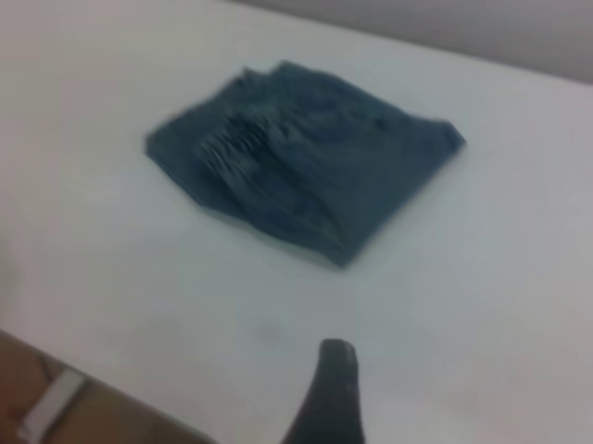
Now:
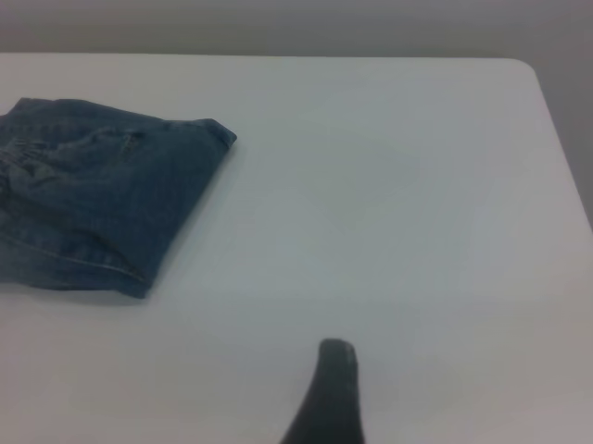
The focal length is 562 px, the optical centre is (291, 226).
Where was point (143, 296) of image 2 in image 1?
[342, 266]
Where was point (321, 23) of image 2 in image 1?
[588, 49]
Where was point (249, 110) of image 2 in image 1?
[486, 121]
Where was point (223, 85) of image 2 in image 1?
[467, 90]
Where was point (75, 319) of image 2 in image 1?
[284, 267]
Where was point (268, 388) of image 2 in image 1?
[434, 389]
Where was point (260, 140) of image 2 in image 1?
[490, 153]
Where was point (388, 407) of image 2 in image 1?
out of view
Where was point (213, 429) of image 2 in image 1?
[375, 405]
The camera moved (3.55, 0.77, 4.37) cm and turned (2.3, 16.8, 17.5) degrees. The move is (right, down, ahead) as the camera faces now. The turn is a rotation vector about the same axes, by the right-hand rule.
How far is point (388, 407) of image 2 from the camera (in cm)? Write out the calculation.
In image 1: out of view, so can't triangulate
Depth ≈ 43.1 cm
